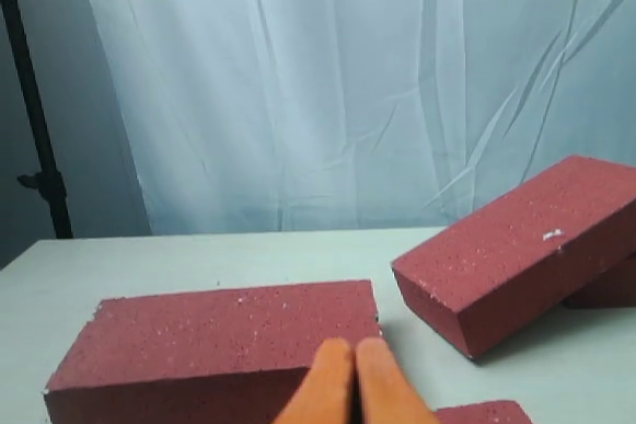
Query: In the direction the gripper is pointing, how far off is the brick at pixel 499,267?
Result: 0.317 metres.
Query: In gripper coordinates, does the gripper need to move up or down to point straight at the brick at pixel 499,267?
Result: Down.
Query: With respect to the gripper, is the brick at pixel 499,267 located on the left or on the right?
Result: Right.
